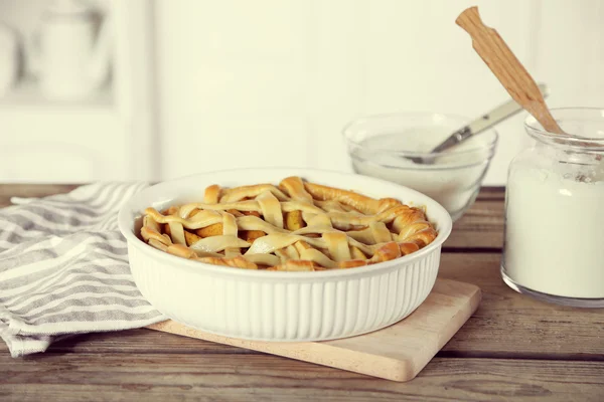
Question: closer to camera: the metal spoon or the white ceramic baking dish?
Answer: the white ceramic baking dish

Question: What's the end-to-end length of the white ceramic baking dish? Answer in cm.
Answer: 24.9 cm

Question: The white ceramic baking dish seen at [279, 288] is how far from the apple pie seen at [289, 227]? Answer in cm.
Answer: 15.6 cm

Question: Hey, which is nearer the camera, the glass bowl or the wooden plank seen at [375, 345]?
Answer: the wooden plank

